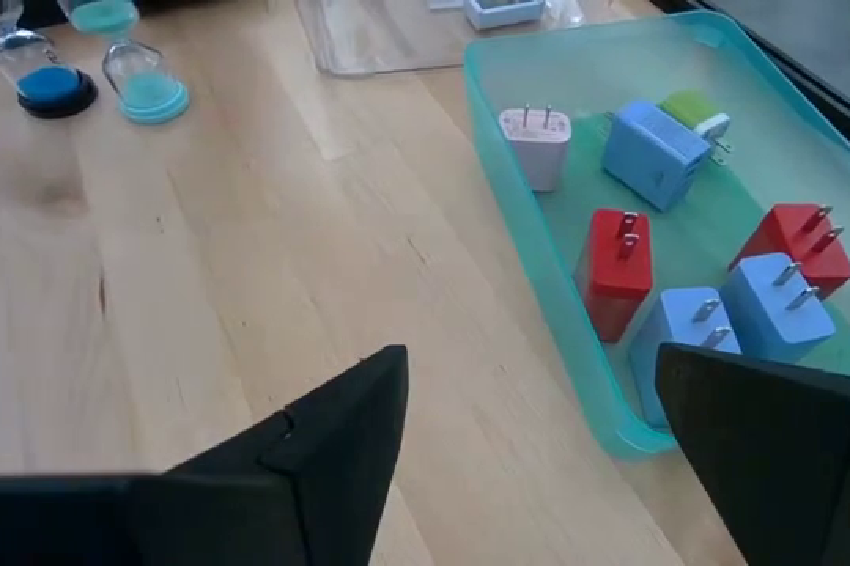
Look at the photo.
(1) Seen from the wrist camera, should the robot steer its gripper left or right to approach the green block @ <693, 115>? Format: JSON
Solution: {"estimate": "right"}
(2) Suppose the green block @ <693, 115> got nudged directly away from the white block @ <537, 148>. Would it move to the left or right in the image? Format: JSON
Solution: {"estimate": "right"}
